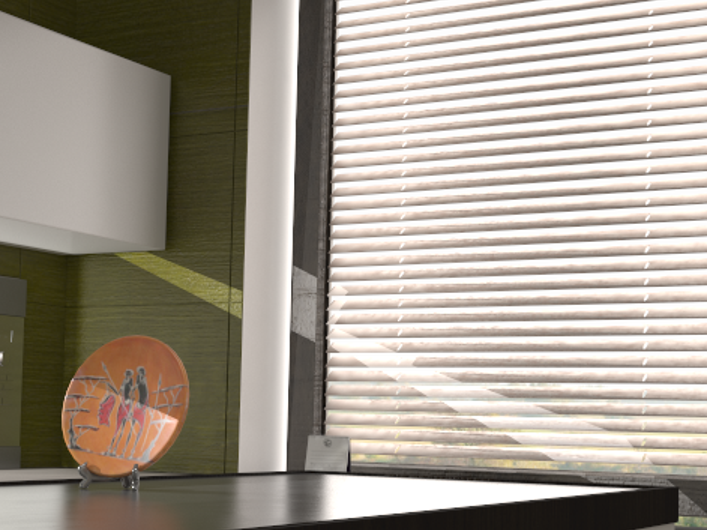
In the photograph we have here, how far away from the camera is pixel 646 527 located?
1835 millimetres

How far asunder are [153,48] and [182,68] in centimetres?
11

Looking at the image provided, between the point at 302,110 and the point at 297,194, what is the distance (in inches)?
8.3

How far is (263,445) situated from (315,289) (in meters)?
0.40

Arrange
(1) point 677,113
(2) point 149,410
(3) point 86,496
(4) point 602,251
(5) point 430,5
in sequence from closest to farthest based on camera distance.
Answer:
(3) point 86,496 → (2) point 149,410 → (4) point 602,251 → (5) point 430,5 → (1) point 677,113

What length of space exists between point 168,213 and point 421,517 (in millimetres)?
2167

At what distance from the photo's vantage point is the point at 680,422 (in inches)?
111

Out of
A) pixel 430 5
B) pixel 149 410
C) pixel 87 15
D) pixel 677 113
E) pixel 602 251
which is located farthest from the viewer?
pixel 677 113

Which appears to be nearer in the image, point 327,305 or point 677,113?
point 327,305

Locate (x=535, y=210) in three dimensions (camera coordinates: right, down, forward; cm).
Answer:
(41, -12, 303)

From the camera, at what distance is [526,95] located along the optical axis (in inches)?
508

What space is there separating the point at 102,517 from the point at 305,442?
6.78ft

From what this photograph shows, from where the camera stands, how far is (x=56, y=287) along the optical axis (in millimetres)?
3452

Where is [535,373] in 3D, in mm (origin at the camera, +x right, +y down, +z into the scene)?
(413, 246, 3005)

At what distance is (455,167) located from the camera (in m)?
3.17

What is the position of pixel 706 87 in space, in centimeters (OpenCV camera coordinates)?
(76, -38, 286)

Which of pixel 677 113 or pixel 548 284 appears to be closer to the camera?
pixel 548 284

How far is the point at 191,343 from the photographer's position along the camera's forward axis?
3.25m

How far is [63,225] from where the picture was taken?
3005mm

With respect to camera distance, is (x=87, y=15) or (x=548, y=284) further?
(x=87, y=15)

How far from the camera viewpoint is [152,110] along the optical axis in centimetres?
329

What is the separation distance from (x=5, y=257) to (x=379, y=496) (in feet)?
6.33

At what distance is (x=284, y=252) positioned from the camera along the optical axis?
3.35 m
